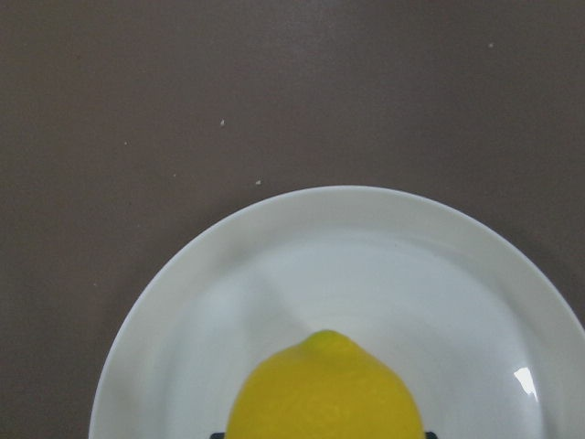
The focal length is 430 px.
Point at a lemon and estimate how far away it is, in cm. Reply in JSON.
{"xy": [322, 389], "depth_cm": 13.4}
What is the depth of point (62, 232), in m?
0.184
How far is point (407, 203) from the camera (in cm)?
16.4
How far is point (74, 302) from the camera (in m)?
0.178
